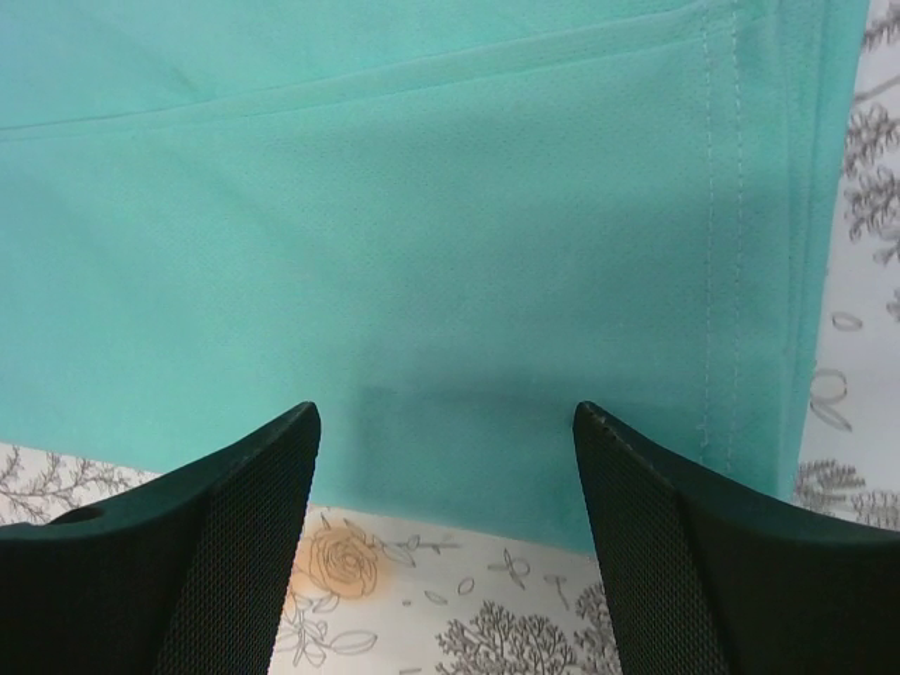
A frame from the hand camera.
the teal cloth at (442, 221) fingertip range:
2 inches.
